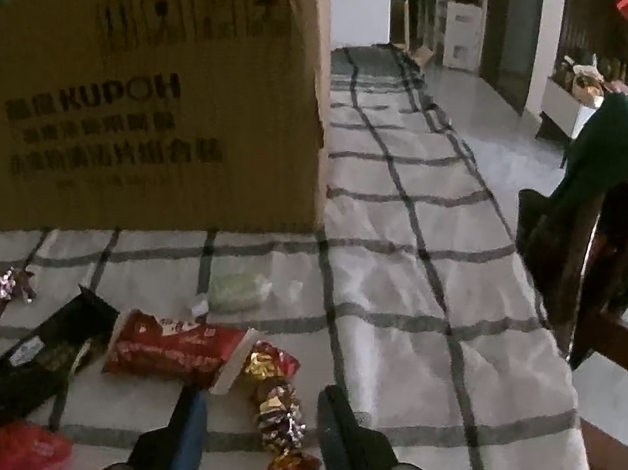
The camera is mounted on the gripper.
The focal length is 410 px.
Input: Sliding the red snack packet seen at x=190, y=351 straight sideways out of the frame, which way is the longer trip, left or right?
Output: right
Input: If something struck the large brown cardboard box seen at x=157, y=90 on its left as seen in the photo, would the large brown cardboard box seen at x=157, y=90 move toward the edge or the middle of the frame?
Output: the middle
